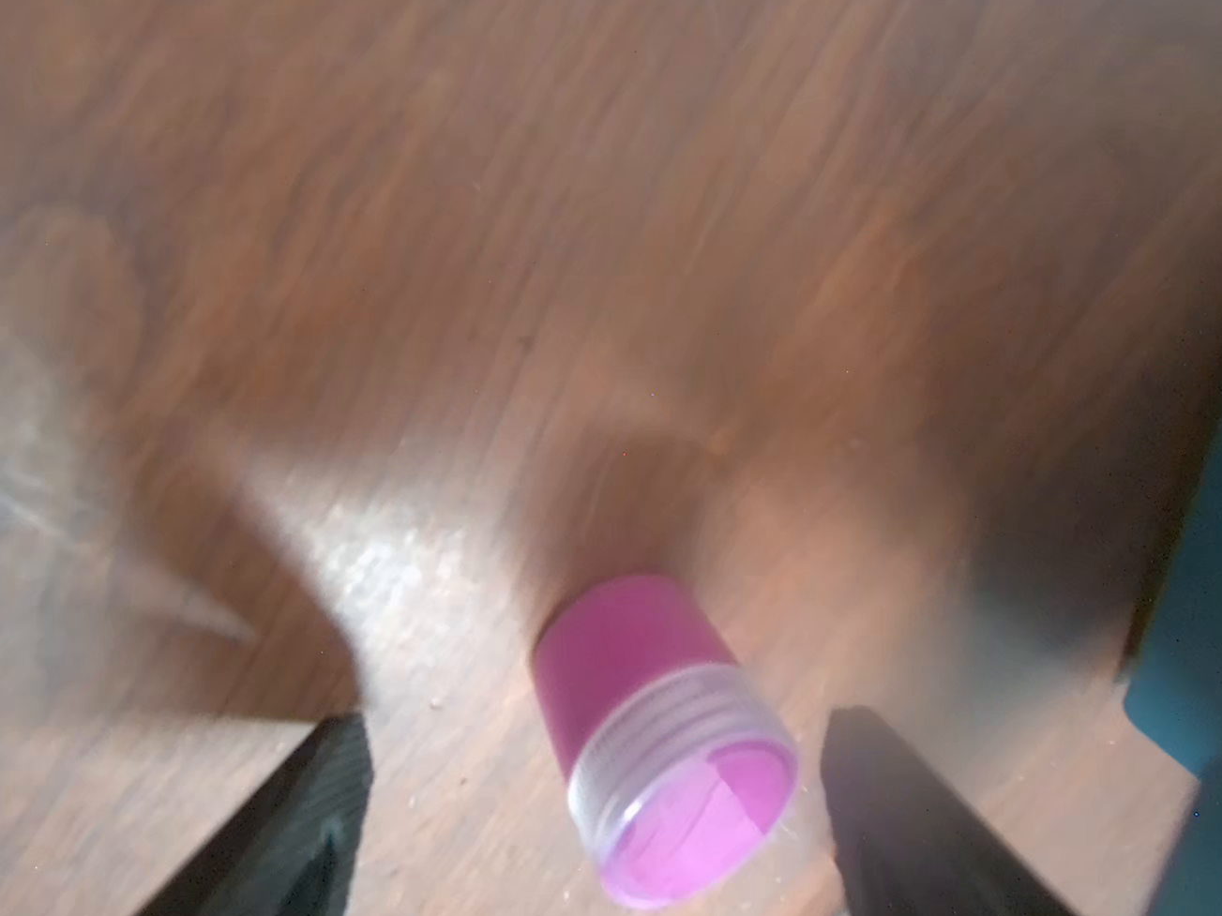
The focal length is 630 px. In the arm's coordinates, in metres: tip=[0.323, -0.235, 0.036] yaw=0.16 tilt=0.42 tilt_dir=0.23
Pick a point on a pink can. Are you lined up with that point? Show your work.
Pink can: pixel (626, 656)
Where the gripper would land: (602, 730)
Gap right in the image ≈ 0.005 m
Gap up in the image ≈ 0.010 m
Image right, in the arm's axes = (cos(yaw), sin(yaw)) = (cos(0.16), sin(0.16)) = (0.987, 0.159)
Image up, in the arm's axes = (-sin(yaw), cos(yaw)) = (-0.159, 0.987)
Move = gap right * image right + gap up * image up = 0.005 * (0.987, 0.159) + 0.010 * (-0.159, 0.987) = (0.003, 0.011) m
New position = tip + move = (0.323, -0.235) + (0.003, 0.011) = (0.326, -0.224) m
Length of the move = sqrt(0.003^2 + 0.011^2) = 0.011 m
Lined up (within 0.02 m)? 0.011 < 0.02, so yes
